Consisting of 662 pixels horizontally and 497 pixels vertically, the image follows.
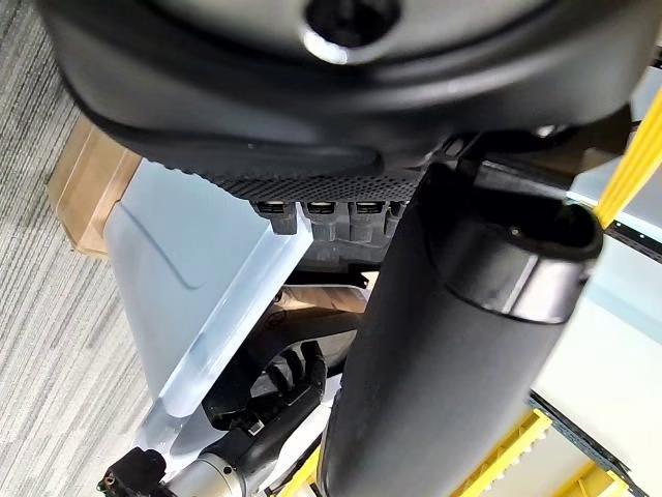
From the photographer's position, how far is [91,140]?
1.485ft

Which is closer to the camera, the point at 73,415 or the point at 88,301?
the point at 88,301

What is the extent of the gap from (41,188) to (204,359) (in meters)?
0.500

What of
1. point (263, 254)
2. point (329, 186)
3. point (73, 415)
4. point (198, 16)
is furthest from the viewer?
point (73, 415)

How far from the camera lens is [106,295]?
2.205 ft

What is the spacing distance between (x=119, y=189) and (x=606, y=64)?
1.667 ft

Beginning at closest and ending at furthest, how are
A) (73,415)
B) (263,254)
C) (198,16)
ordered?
1. (198,16)
2. (263,254)
3. (73,415)

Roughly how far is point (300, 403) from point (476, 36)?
31.7 centimetres

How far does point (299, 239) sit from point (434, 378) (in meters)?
0.161

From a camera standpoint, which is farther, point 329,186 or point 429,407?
point 329,186

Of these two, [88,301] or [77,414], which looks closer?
[88,301]

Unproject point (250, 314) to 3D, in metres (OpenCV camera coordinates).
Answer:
(-0.070, 0.037, 0.223)

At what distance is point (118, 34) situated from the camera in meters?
0.040

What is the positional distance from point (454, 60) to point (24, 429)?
1140 mm

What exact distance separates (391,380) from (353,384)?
1.4cm

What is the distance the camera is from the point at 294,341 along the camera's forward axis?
313 millimetres

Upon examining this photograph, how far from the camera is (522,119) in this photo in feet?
0.152

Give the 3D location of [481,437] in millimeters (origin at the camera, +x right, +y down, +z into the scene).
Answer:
(28, 36, 65)

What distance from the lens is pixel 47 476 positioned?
86.7 centimetres

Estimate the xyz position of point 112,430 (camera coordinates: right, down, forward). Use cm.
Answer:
(-71.3, 50.4, 93.3)

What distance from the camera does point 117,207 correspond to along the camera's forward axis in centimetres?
41.4

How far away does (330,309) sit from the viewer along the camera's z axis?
0.367 m

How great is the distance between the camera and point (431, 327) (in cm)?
5.7
